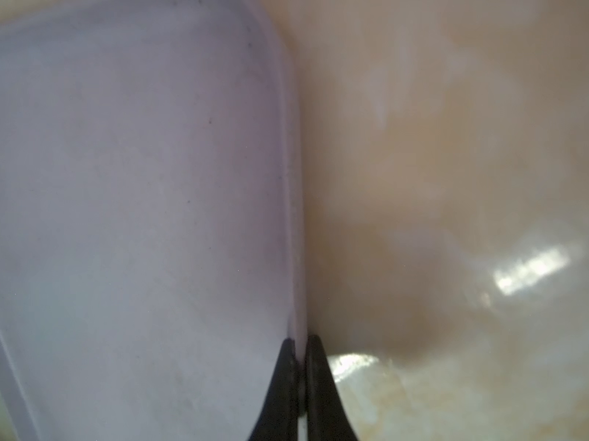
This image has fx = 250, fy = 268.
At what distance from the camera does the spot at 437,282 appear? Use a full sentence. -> From the viewpoint of this photo, the spot at 437,282 is 77 millimeters away.
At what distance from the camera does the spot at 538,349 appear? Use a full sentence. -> From the viewpoint of this photo, the spot at 538,349 is 71 millimeters away.
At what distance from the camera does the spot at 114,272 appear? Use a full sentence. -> From the viewpoint of this photo, the spot at 114,272 is 128 millimeters away.
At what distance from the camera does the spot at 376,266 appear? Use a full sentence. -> From the viewpoint of this photo, the spot at 376,266 is 83 millimeters away.
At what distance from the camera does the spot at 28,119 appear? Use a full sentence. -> From the viewpoint of this photo, the spot at 28,119 is 126 millimeters away.
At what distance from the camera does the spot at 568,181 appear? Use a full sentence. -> From the viewpoint of this photo, the spot at 568,181 is 58 millimeters away.
